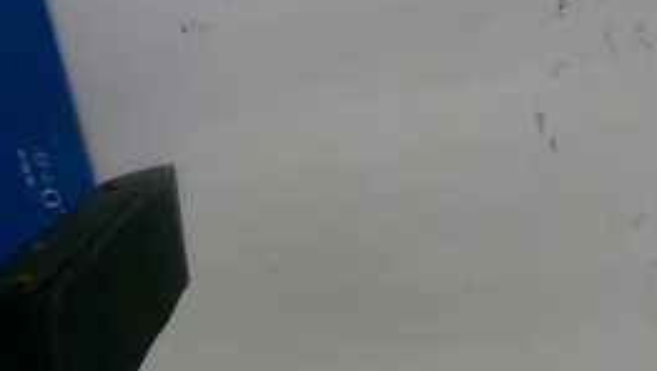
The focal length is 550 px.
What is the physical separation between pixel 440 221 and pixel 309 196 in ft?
0.176

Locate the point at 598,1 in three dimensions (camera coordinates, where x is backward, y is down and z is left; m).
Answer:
(-0.191, -0.068, -0.100)

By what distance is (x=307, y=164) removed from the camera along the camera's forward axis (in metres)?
0.222

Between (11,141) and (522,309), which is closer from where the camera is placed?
(11,141)

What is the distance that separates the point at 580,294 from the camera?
0.704 feet

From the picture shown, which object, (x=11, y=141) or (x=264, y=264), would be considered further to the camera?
(x=264, y=264)

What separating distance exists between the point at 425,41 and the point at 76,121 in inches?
5.71

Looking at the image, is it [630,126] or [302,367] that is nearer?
[630,126]

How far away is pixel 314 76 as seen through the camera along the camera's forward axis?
214 millimetres

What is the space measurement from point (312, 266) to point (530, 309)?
0.299 ft

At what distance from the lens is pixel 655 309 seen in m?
0.211

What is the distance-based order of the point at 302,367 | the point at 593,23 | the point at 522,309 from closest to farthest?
the point at 593,23, the point at 522,309, the point at 302,367

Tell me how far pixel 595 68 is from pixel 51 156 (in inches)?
8.17

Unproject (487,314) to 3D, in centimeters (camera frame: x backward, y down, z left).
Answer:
(-22.3, 5.3, -6.6)

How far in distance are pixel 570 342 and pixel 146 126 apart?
195 mm

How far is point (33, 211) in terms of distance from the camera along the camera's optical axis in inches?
7.84

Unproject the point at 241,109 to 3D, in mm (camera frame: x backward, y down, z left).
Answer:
(-221, -31, 34)

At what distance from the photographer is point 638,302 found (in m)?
0.212

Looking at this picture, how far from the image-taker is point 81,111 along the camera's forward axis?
0.762 ft

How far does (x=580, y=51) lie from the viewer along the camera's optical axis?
0.195 meters

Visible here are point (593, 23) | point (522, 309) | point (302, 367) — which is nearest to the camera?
point (593, 23)

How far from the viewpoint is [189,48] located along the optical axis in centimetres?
22.0

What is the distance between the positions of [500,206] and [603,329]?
0.066 meters
